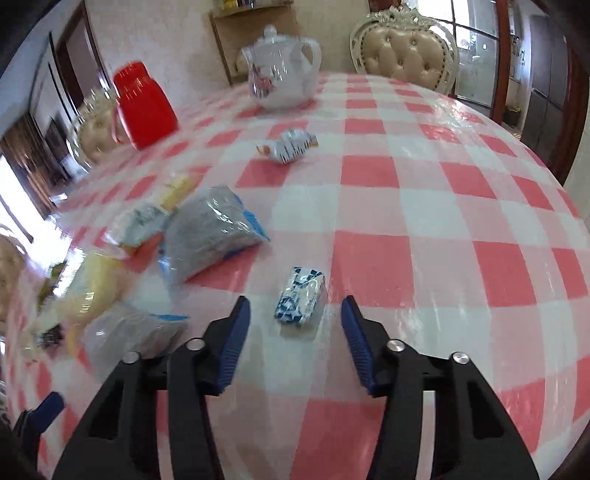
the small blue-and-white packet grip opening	0.021 metres.
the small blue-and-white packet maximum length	0.035 metres.
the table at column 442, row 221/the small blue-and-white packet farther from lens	The table.
